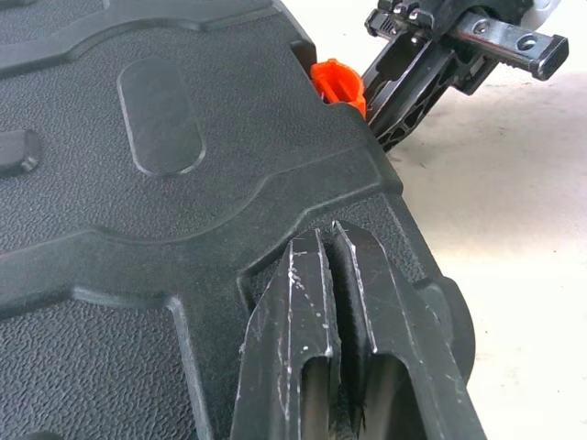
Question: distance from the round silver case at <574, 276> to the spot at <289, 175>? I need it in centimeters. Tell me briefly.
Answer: I can't answer that: there isn't a round silver case in the photo.

